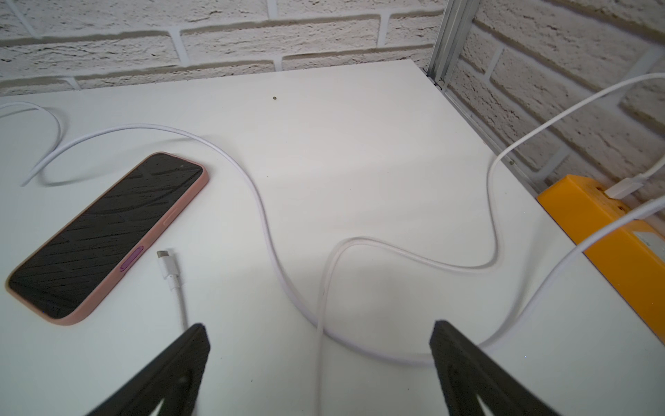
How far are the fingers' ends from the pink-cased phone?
17.7 cm

